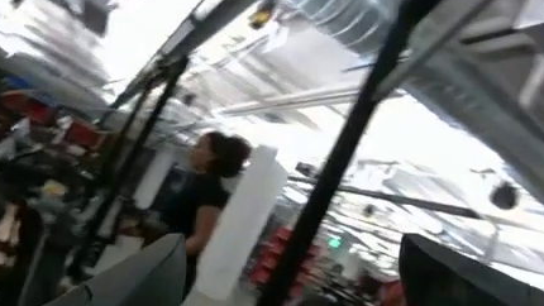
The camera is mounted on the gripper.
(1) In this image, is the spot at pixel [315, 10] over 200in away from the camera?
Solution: No
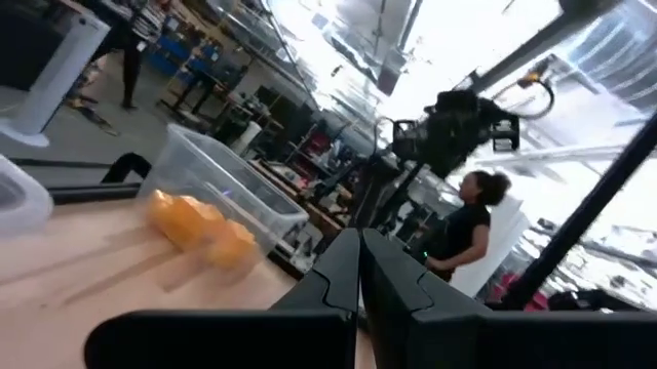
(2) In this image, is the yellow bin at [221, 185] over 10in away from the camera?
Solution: Yes
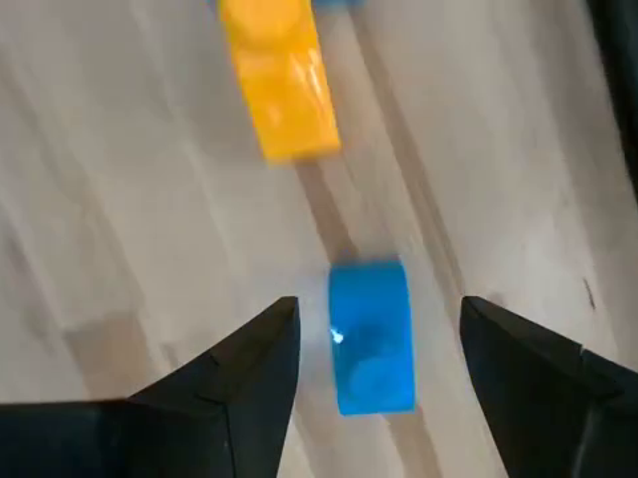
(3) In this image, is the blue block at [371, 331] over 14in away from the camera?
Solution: No
